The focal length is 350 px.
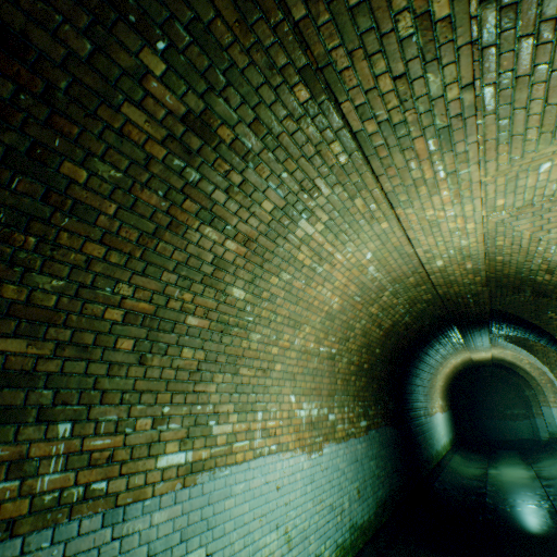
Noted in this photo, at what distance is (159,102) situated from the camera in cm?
201

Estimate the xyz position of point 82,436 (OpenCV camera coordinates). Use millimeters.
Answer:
(-1246, 1003, 2215)

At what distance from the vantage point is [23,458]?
6.32ft

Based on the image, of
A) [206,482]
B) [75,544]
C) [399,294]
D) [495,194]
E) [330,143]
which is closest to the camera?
[75,544]

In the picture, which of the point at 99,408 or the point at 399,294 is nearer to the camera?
the point at 99,408

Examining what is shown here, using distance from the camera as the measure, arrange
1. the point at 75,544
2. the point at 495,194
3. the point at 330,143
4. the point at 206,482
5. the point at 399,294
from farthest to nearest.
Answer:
the point at 399,294
the point at 495,194
the point at 206,482
the point at 330,143
the point at 75,544

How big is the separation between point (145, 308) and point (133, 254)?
0.44m

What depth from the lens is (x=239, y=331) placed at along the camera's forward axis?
141 inches

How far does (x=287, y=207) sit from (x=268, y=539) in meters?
3.41

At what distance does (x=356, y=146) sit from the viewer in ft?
9.44

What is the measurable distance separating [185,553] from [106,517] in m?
0.86

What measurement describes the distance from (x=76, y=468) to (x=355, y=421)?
533cm

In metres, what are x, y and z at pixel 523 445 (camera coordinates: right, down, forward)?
(14.15, 9.62, 20.22)

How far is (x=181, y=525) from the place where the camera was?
9.05 ft

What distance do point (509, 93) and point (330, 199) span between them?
61.3 inches

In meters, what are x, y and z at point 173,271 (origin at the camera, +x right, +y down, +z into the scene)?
(-0.82, -0.06, 2.72)

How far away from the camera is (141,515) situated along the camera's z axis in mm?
2487

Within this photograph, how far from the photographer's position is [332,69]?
2.09 meters

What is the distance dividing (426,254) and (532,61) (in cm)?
287

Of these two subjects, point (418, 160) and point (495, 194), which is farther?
point (495, 194)

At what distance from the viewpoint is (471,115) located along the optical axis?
249 centimetres

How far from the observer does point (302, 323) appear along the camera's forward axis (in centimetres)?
458
